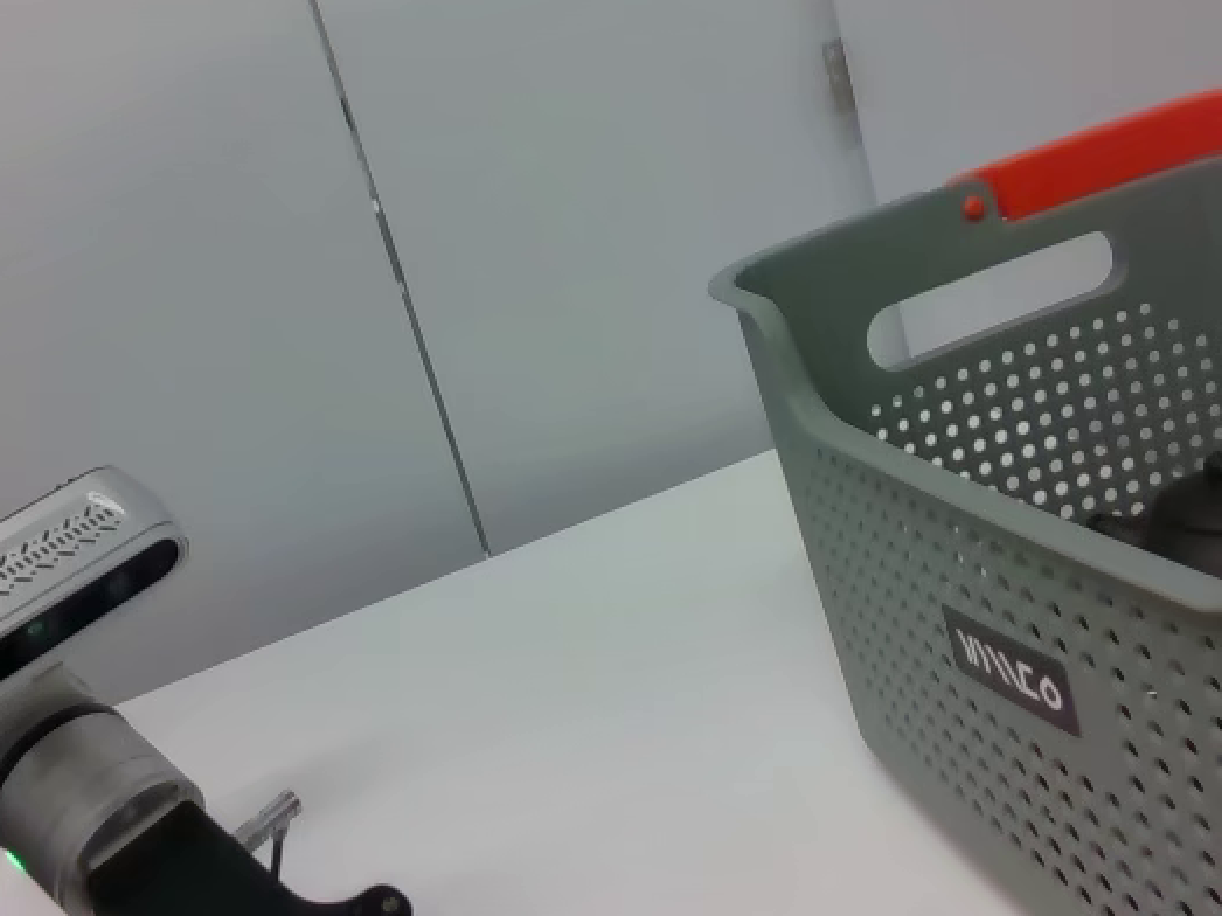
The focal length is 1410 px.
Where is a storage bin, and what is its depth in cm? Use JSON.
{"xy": [1036, 568], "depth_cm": 35.3}
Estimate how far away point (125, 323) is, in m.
0.865
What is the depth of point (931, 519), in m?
0.397
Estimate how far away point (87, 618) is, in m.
0.451
